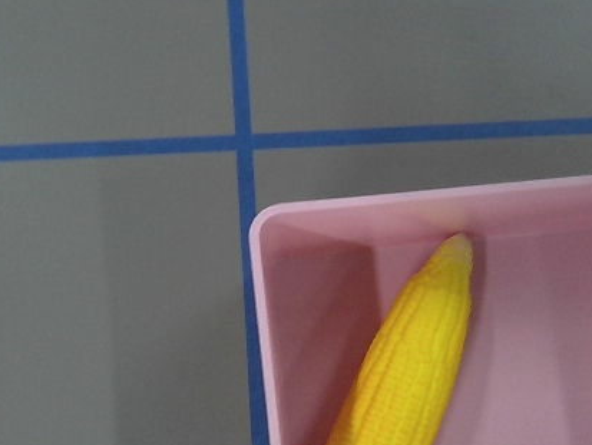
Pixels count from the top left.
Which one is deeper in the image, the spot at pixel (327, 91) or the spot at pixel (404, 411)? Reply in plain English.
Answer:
It would be the spot at pixel (327, 91).
